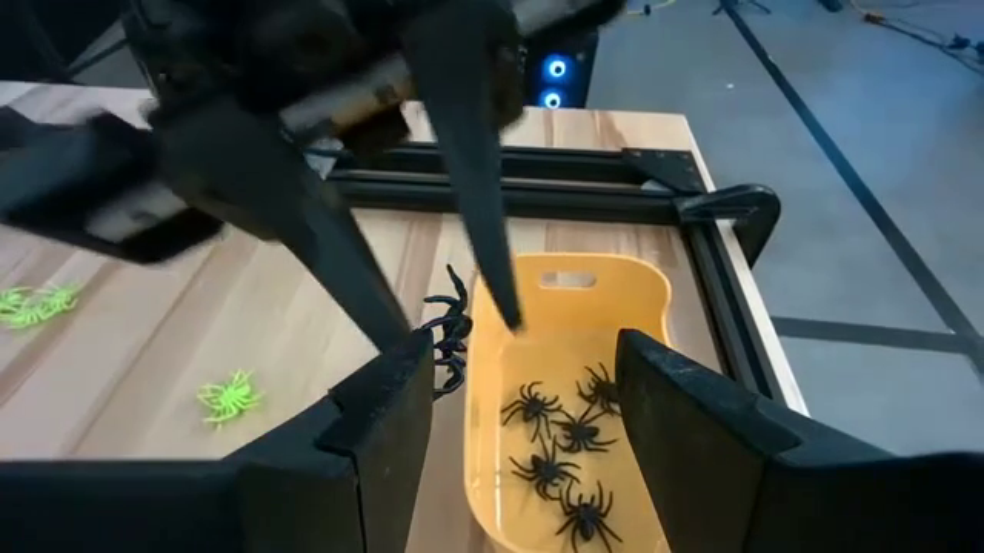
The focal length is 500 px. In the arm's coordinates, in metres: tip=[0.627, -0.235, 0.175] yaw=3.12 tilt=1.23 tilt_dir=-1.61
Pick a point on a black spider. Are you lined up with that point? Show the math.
Black spider: pixel (545, 473)
Where the gripper would land, going straight down: below the image
Gap right in the image ≈ 0.024 m
Gap up in the image ≈ 0.052 m
Image right, in the arm's axes = (cos(yaw), sin(yaw)) = (cos(3.12), sin(3.12)) = (-1.000, 0.022)
Image up, in the arm's axes = (-sin(yaw), cos(yaw)) = (-0.022, -1.000)
Move = gap right × image right + gap up × image up = 0.024 × (-1.000, 0.022) + 0.052 × (-0.022, -1.000) = (-0.025, -0.051) m
New position = tip + move = (0.627, -0.235) + (-0.025, -0.051) = (0.602, -0.286) m
Distance to move = √((-0.025)² + (-0.051)²) = 0.057 m
Lined up (within 0.02 m)? 0.057 ≥ 0.02, so no
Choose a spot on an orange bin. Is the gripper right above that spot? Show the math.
Orange bin: pixel (592, 294)
Where the gripper would land, going straight down: below the image
Gap right in the image ≈ 0.054 m
Gap up in the image ≈ 0.141 m
Image right, in the arm's axes = (cos(yaw), sin(yaw)) = (cos(3.12), sin(3.12)) = (-1.000, 0.022)
Image up, in the arm's axes = (-sin(yaw), cos(yaw)) = (-0.022, -1.000)
Move = gap right × image right + gap up × image up = 0.054 × (-1.000, 0.022) + 0.141 × (-0.022, -1.000) = (-0.057, -0.140) m
New position = tip + move = (0.627, -0.235) + (-0.057, -0.140) = (0.570, -0.375) m
Distance to move = √((-0.057)² + (-0.140)²) = 0.151 m
Lined up (within 0.02 m)? 0.151 ≥ 0.02, so no
